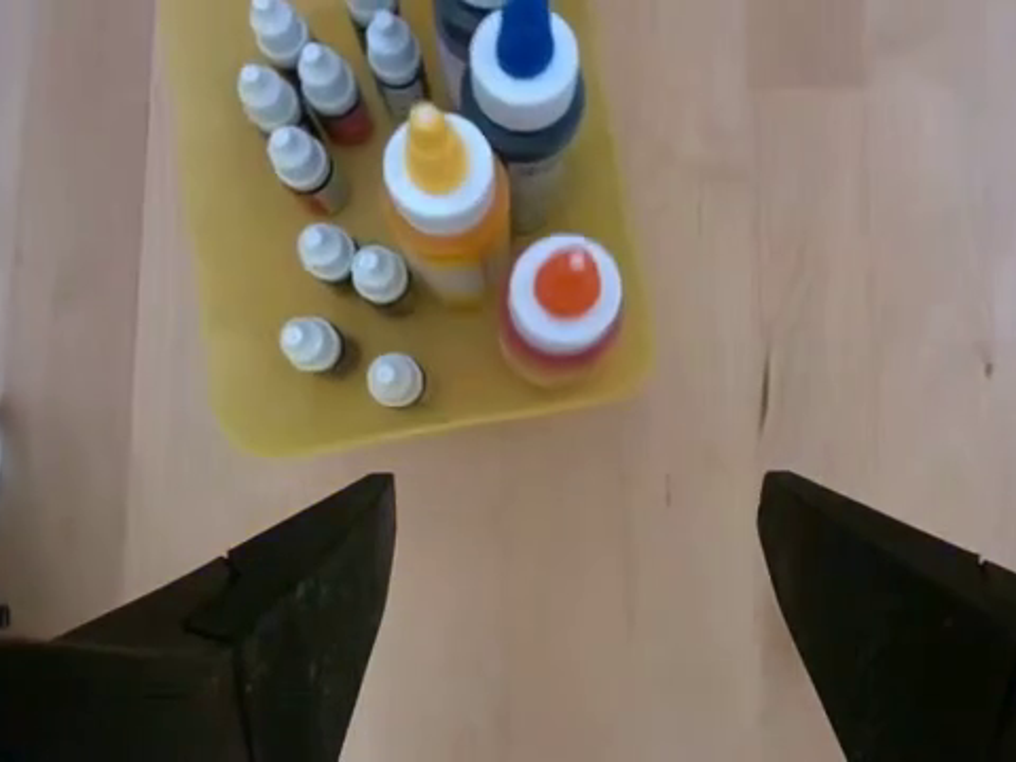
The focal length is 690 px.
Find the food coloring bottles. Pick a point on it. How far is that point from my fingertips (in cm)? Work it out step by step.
Where the fingertips would meet: at (586, 508), depth ≈ 11.0 cm
Food coloring bottles: at (331, 255), depth ≈ 22.2 cm
Forward = object depth - fingertip depth = 22.2 - 11.0 = 11.2 cm
Right of the fingertips ≈ -7.2 cm
Down from the fingertips ≈ -6.2 cm
Straight-line distance = √(forward² + right² + down²) = √(11.2² + (-7.2)² + (-6.2)²) = 14.7 cm
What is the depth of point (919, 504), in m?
0.259
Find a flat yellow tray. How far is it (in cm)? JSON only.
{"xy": [242, 316], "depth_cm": 25.9}
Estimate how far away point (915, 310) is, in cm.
26.4
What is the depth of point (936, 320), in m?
0.264
